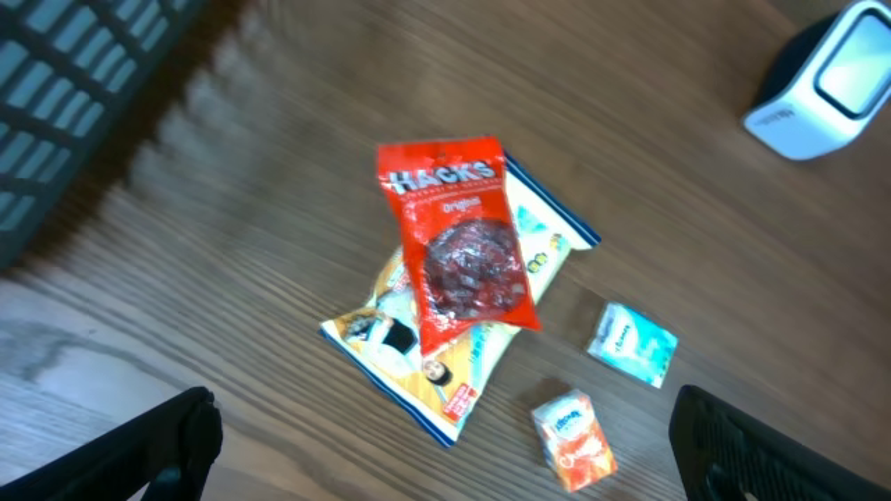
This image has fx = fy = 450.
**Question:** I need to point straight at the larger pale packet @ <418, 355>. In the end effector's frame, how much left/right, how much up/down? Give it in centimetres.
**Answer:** left by 2.1 centimetres and down by 14.8 centimetres

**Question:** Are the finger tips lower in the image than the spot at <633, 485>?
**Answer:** no

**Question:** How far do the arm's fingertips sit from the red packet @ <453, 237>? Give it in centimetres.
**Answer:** 25.0 centimetres

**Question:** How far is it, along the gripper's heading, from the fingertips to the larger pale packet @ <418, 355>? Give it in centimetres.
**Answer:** 20.1 centimetres

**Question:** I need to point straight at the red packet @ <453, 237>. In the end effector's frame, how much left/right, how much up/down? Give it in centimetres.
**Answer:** right by 0.5 centimetres and down by 6.8 centimetres

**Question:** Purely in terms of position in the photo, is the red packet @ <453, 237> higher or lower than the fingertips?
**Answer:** higher

